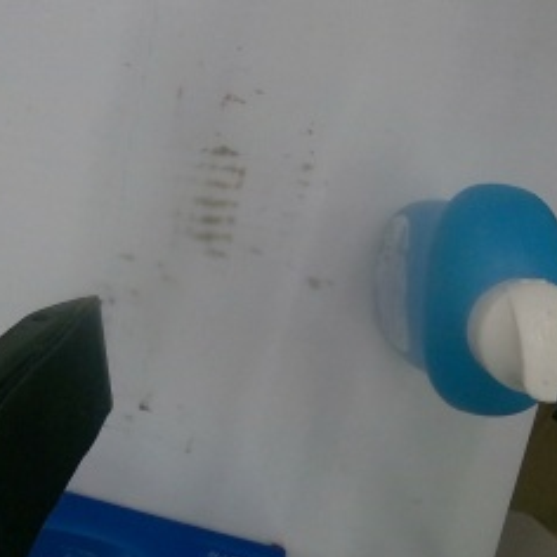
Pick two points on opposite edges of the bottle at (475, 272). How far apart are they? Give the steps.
Actual span: about 8.2 cm
Opposite edges: (475, 185), (475, 414)
Span in the image = 414 - 185 = 229 px
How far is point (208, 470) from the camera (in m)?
0.353
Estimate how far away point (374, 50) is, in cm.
32.3
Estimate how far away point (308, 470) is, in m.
0.349
